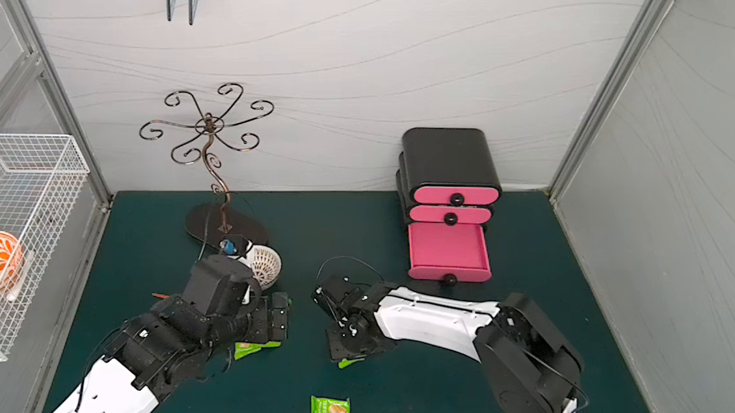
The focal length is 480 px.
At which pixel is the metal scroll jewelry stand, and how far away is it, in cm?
(205, 224), 114.9 cm
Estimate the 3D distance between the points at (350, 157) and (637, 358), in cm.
76.6
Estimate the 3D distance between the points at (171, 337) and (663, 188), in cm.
92.1
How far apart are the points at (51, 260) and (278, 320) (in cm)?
35.7
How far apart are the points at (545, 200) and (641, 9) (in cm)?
49.3
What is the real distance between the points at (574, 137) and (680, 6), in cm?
33.3
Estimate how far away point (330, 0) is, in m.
0.90
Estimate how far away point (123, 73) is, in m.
1.01
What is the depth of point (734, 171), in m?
0.75
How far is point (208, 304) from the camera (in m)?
0.52
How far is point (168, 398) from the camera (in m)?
0.50
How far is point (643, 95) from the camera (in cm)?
96.3
